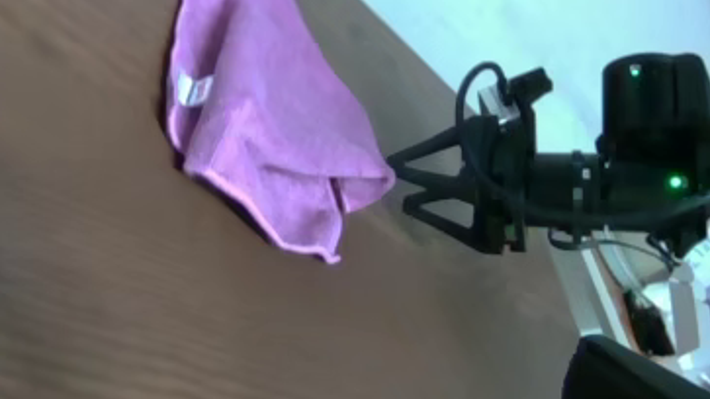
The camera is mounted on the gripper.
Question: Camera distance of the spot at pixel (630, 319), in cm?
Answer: 139.4 cm.

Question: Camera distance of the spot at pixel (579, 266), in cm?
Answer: 134.1 cm.

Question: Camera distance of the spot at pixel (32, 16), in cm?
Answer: 29.3 cm.

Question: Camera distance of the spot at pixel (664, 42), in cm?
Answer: 106.7 cm.

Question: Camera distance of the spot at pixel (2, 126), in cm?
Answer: 25.7 cm.

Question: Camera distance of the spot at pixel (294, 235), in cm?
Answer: 41.6 cm.

